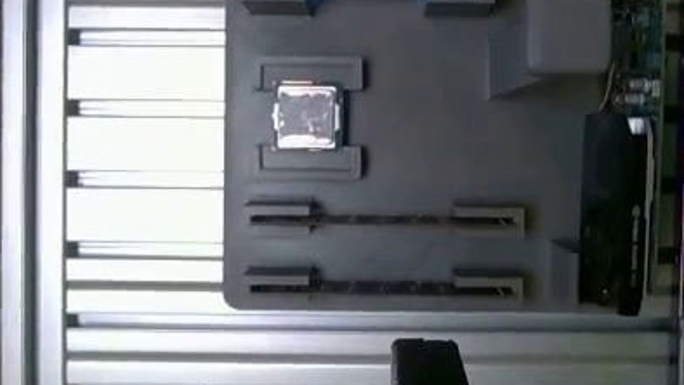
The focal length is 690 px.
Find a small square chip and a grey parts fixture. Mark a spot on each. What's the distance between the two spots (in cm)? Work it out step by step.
Small square chip: pixel (304, 117), depth ≈ 35.7 cm
Grey parts fixture: pixel (394, 144), depth ≈ 36.9 cm
Offset across the image ≈ 4.9 cm
Depth offset = 36.9 - 35.7 = 1.2 cm
Total distance = √(offset across the image² + depth offset²) = √(4.9² + 1.2²) = 5.0 cm
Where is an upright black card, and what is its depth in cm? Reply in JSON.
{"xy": [618, 221], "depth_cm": 30.6}
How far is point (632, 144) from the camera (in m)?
0.299
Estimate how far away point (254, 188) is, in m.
0.366
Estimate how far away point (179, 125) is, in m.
0.377
